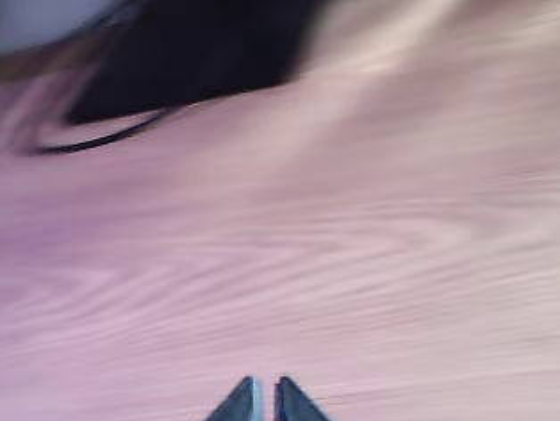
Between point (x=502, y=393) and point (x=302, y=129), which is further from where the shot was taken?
Point (x=302, y=129).

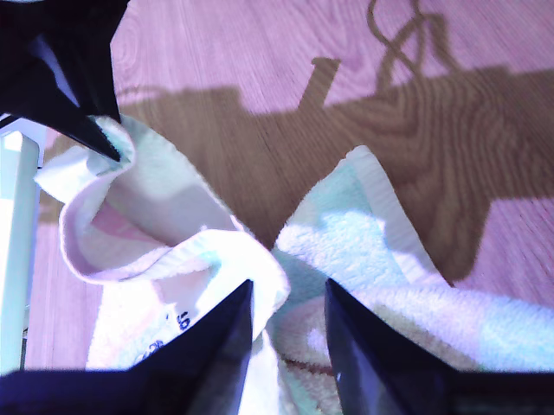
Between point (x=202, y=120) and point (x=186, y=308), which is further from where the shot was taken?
Point (x=202, y=120).

